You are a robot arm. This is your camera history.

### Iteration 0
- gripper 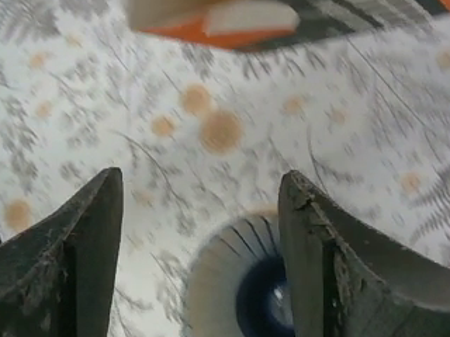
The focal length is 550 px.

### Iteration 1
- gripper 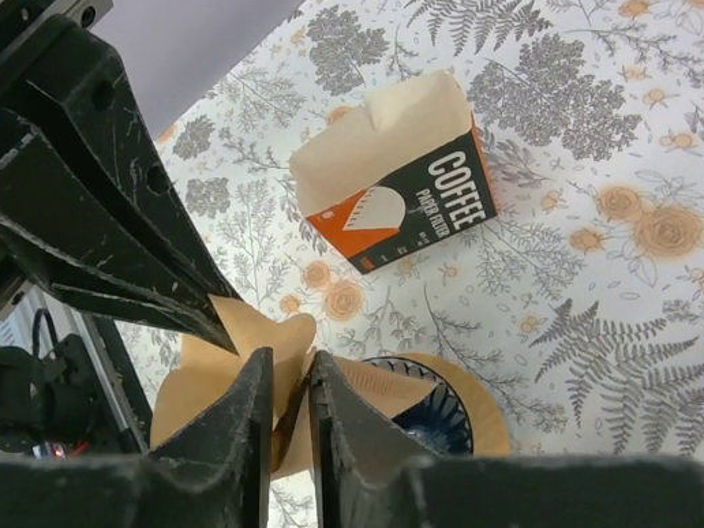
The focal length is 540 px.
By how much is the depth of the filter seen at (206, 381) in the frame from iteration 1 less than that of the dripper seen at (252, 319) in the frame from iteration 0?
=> 12.9 cm
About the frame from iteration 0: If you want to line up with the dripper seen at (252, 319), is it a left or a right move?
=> Right
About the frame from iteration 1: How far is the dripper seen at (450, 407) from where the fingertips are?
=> ~20.0 cm
